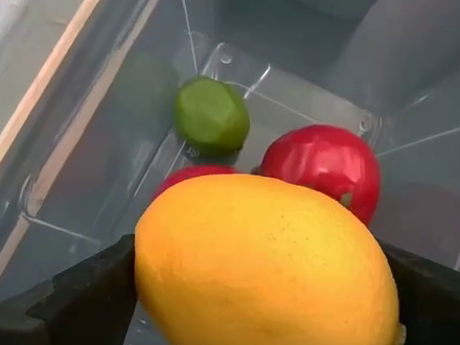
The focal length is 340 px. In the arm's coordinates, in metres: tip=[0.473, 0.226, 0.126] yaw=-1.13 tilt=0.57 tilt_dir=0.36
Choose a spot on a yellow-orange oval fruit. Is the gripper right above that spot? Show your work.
Yellow-orange oval fruit: pixel (265, 272)
Where the gripper would land: (251, 250)
Error right in the picture ≈ -0.002 m
Error up in the picture ≈ -0.007 m
Picture right, in the arm's axes = (cos(yaw), sin(yaw)) = (cos(-1.13), sin(-1.13)) = (0.427, -0.904)
Picture up, in the arm's axes = (-sin(yaw), cos(yaw)) = (0.904, 0.427)
Move = error right × picture right + error up × picture up = -0.002 × (0.427, -0.904) + (-0.007) × (0.904, 0.427) = (-0.007, -0.001) m
New position = tip + move = (0.473, 0.226) + (-0.007, -0.001) = (0.466, 0.225) m
Distance to move = √((-0.007)² + (-0.001)²) = 0.007 m
Lined up (within 0.02 m)? 0.007 < 0.02, so yes
